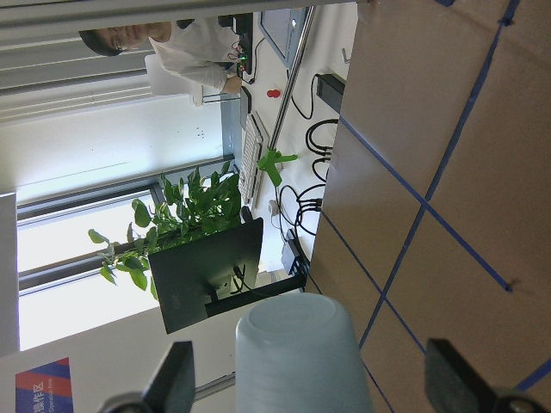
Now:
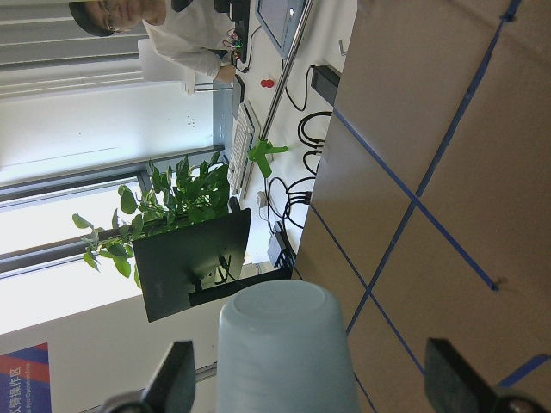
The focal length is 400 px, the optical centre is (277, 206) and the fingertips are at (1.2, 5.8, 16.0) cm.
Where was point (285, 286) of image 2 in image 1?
[298, 299]
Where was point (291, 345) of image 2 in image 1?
[304, 356]
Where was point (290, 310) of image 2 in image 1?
[302, 322]
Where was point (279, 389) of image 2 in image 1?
[295, 398]
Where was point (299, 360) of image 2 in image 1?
[312, 371]
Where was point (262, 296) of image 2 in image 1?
[276, 310]
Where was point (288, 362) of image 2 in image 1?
[302, 373]
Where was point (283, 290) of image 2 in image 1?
[296, 303]
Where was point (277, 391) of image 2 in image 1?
[293, 400]
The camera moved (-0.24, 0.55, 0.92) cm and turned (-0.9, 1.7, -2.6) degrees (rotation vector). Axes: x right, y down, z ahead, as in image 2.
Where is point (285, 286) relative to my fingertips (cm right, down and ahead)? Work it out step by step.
In image 1: (298, 299)
Lens distortion: small
Corrected for the turn = (298, 299) rotated by (0.9, -1.7, 2.6) degrees = (282, 293)
Disparity in y = 293 - 286 = 7 px, too small to triangulate
Depth by eye ≈ 19.8 cm
Right of the camera = (x - centre x) × depth / focal length = (285 - 277) × 19.8 / 400 = 0.4 cm
Down from the camera = (y - centre y) × depth / focal length = (286 - 206) × 19.8 / 400 = 4.0 cm
From the fingertips = (right, down, depth) - fingertips = (0.4, 4.0, 19.8) - (1.2, 5.8, 16.0) = (-0.8, -1.8, 3.8) cm
Between the fingers? no
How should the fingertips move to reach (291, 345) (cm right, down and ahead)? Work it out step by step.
In image 1: (304, 356)
Lens distortion: small
Corrected for the turn = (304, 356) rotated by (0.9, -1.7, 2.6) degrees = (285, 349)
Disparity in x = 285 - 291 = -6 px, too small to triangulate
Depth by eye ≈ 16.4 cm
Right of the camera = (x - centre x) × depth / focal length = (291 - 277) × 16.4 / 400 = 0.6 cm
Down from the camera = (y - centre y) × depth / focal length = (345 - 206) × 16.4 / 400 = 5.7 cm
From the fingertips = (right, down, depth) - fingertips = (0.6, 5.7, 16.4) - (1.2, 5.8, 16.0) = (-0.6, -0.1, 0.4) cm
Between the fingers? yes
